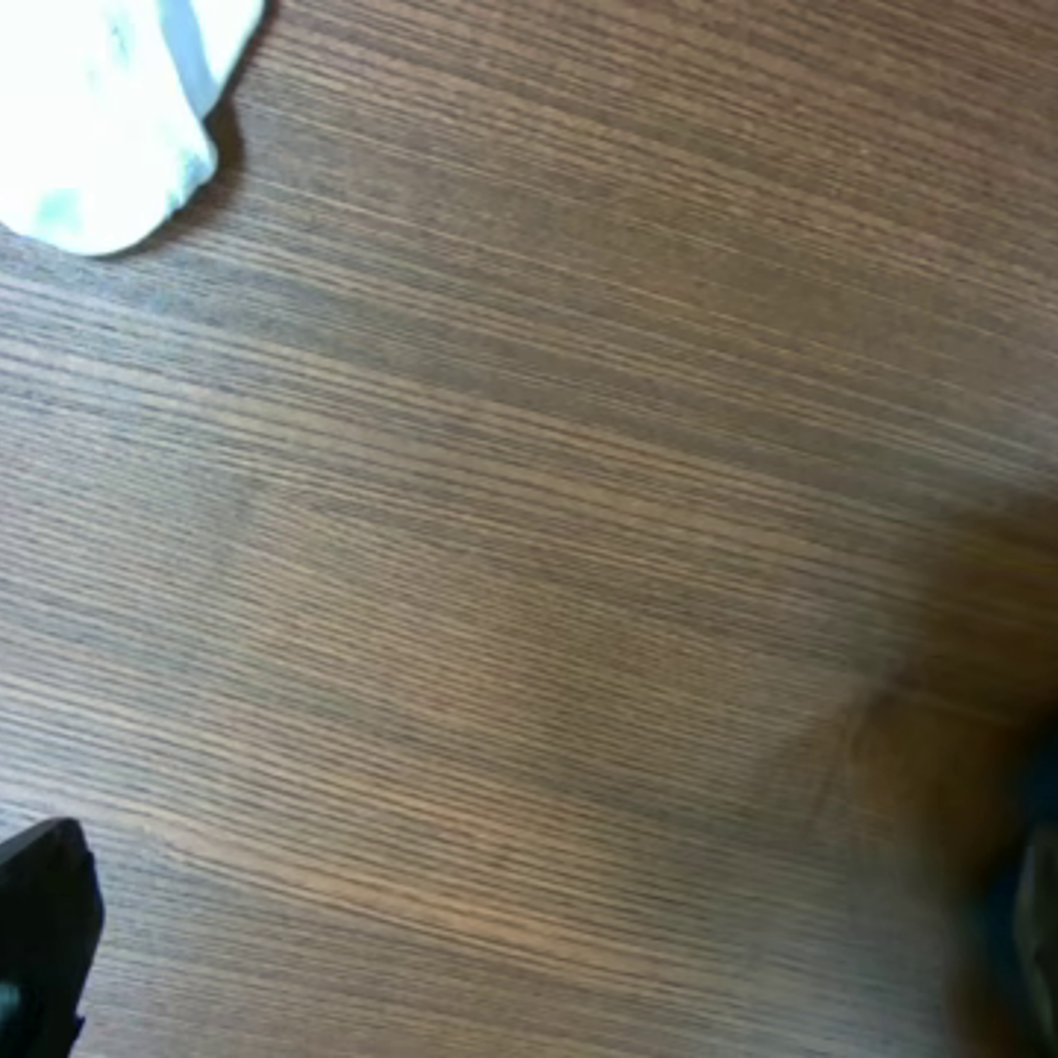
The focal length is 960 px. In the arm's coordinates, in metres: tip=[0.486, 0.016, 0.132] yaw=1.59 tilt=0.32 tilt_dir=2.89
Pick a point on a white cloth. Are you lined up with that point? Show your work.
White cloth: at (77, 83)
Going straight down, the gripper lands at: (512, 584)
Offset right in the image ≈ -0.090 m
Offset up in the image ≈ 0.111 m
Image right, in the arm's axes = (cos(yaw), sin(yaw)) = (cos(1.59), sin(1.59)) = (-0.019, 1.000)
Image up, in the arm's axes = (-sin(yaw), cos(yaw)) = (-1.000, -0.019)
Move = offset right * image right + offset up * image up = -0.090 * (-0.019, 1.000) + 0.111 * (-1.000, -0.019) = (-0.109, -0.092) m
Goal = tip + move = (0.486, 0.016) + (-0.109, -0.092) = (0.377, -0.076) m
Length of the move = sqrt((-0.109)^2 + (-0.092)^2) = 0.143 m
Lined up (within 0.02 m)? 0.143 >= 0.02, so no
